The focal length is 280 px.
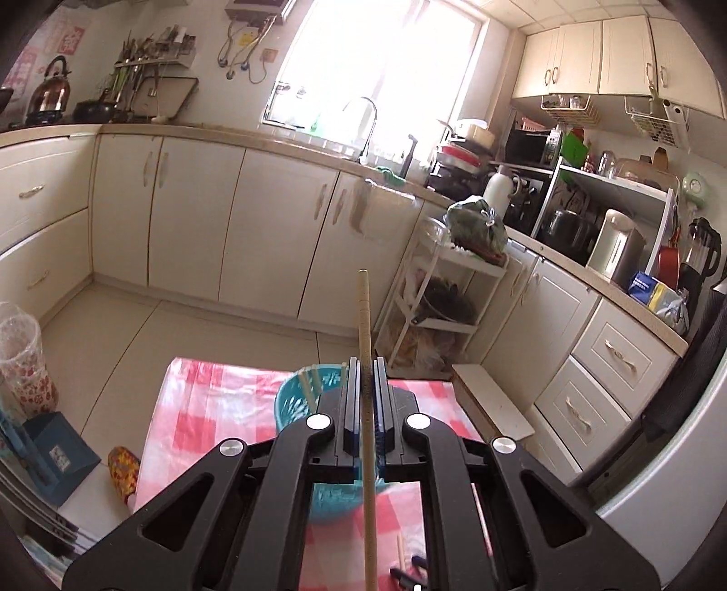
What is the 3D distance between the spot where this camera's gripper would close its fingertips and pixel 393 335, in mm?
1048

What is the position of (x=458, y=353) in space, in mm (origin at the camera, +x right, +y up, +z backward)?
(446, -270, -1220)

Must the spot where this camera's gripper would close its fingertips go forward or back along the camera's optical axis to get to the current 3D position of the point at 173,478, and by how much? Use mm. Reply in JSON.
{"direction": "forward", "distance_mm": 79}

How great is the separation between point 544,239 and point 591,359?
651 millimetres

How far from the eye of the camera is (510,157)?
4.301ft

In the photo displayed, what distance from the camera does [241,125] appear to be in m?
1.22

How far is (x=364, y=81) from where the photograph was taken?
1302mm

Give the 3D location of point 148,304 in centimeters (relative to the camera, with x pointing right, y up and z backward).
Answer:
(-97.7, -4.3, -101.1)

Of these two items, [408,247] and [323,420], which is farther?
[408,247]

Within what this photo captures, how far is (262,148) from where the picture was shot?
88.3 cm

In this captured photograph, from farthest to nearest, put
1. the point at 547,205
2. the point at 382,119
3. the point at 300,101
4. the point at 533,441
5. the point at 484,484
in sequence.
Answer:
the point at 382,119 > the point at 300,101 > the point at 547,205 > the point at 533,441 > the point at 484,484

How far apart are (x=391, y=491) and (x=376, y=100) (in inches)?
69.95

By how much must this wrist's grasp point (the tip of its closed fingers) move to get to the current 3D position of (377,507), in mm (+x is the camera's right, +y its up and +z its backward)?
(21, -232, -149)

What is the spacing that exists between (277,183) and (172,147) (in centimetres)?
47.2

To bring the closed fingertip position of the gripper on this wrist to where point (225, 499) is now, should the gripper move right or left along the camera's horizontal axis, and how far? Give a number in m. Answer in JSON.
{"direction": "left", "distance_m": 0.032}

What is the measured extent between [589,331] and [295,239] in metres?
1.12

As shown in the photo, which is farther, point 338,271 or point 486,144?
point 486,144

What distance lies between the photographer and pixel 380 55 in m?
1.23

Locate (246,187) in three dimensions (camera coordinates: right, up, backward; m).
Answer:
(-0.434, 0.406, -0.934)

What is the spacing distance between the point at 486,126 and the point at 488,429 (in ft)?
4.95

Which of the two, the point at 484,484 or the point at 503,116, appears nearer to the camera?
the point at 484,484

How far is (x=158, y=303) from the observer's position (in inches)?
41.41

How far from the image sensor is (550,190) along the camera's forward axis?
1.05 m

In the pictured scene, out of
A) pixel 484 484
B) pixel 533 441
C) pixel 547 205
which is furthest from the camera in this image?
pixel 547 205

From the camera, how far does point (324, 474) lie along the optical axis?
0.07 metres

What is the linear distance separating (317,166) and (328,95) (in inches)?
29.34

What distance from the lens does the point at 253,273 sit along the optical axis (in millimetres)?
1101
